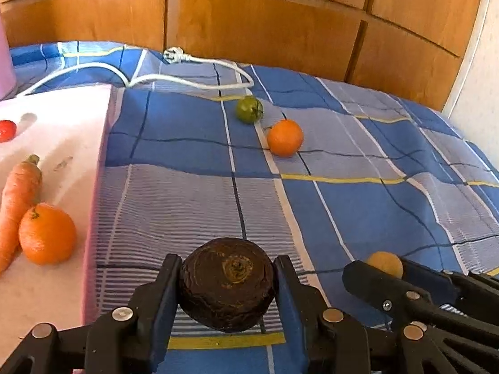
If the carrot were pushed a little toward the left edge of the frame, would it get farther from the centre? Yes.
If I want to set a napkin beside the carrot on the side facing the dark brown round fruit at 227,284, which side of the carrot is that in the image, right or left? Right.
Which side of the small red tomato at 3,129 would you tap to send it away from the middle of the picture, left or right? Right.
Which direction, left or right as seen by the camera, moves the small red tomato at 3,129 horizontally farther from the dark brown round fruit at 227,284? Left.
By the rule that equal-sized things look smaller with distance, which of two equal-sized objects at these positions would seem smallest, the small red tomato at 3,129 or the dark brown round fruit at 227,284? The small red tomato.
